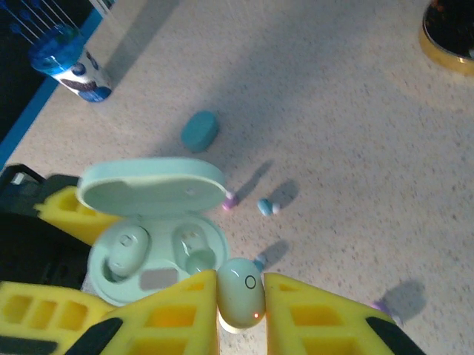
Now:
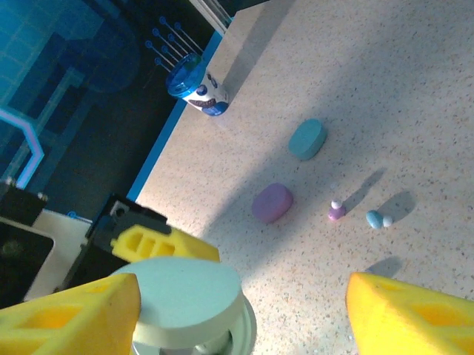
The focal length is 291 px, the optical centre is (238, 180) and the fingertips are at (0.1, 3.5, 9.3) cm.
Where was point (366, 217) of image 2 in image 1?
[258, 205]
